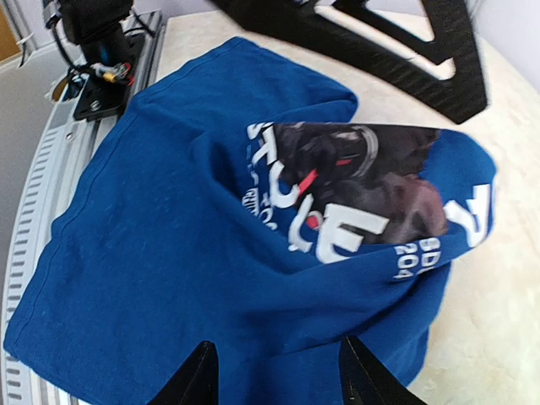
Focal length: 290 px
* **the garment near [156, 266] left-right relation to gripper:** Left
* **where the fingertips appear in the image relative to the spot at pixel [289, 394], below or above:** Above
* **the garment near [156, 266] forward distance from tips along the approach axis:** 9.6 cm
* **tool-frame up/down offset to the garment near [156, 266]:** Down 3.6 cm
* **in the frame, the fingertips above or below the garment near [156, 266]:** Below
